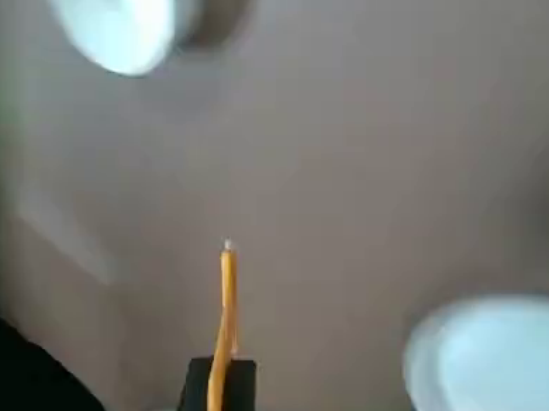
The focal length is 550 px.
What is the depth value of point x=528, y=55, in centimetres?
The depth of point x=528, y=55 is 27.8 centimetres.
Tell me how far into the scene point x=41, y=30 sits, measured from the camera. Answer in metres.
Along the camera's viewing axis, point x=41, y=30 is 0.493 metres out.
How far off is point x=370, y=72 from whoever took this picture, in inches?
The estimated depth of point x=370, y=72 from the camera is 13.0 inches.
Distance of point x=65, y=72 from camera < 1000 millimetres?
Yes.
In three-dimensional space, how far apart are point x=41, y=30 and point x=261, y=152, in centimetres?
The estimated distance from point x=261, y=152 to point x=41, y=30 is 25.4 centimetres.
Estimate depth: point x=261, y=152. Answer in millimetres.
Measured from the camera, point x=261, y=152 is 411 millimetres away.
